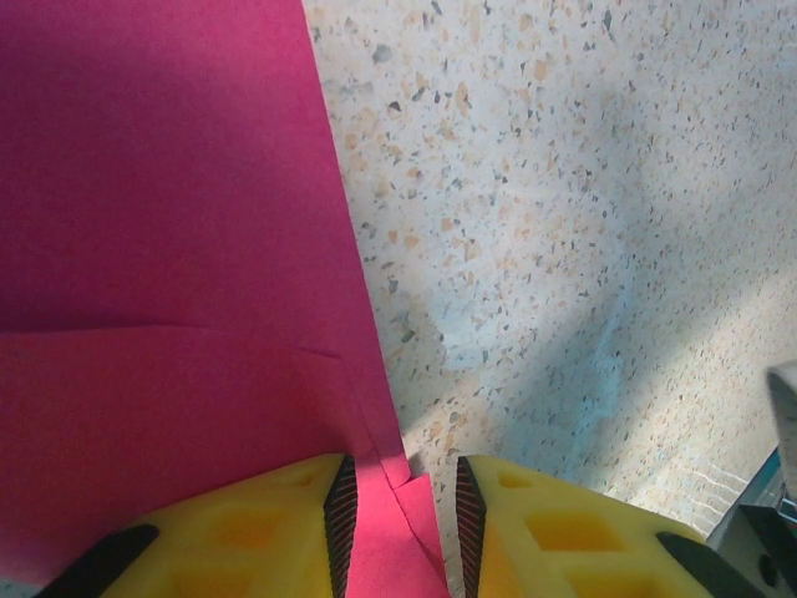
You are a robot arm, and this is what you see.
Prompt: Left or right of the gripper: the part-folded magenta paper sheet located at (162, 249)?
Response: Left.

